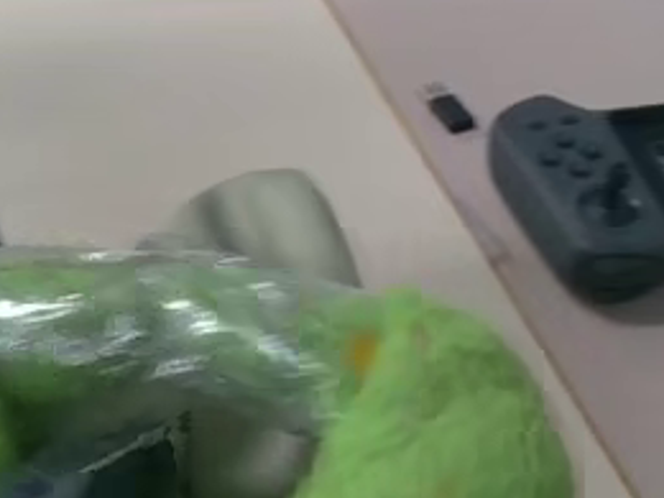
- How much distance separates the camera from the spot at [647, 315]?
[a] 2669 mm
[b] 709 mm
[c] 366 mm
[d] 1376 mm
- [c] 366 mm
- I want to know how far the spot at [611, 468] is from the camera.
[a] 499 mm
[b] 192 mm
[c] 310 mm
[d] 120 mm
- [c] 310 mm
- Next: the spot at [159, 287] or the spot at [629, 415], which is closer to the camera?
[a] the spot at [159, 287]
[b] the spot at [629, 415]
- [a] the spot at [159, 287]
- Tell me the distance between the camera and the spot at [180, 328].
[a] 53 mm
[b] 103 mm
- [b] 103 mm
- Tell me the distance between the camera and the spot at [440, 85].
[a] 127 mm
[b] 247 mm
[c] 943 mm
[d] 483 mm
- [d] 483 mm
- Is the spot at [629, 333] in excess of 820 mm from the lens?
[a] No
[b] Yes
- [a] No
